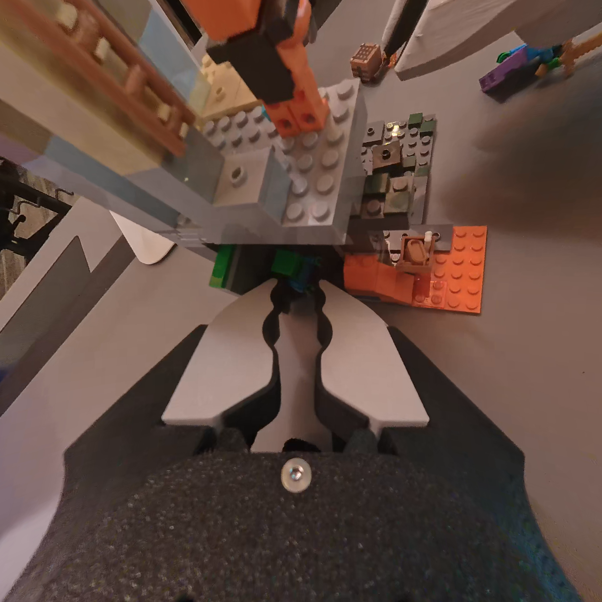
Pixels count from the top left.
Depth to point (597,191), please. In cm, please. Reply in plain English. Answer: The range from the camera to point (597,191) is 12.3 cm.
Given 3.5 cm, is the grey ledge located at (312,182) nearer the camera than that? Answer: No.
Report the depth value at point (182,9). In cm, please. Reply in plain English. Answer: Point (182,9) is at a depth of 125.4 cm.
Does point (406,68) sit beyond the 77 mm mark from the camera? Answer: Yes.
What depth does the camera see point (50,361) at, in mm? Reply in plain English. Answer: From the viewpoint of this photo, point (50,361) is 294 mm away.
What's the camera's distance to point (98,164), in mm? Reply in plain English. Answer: The z-distance from the camera to point (98,164) is 70 mm.
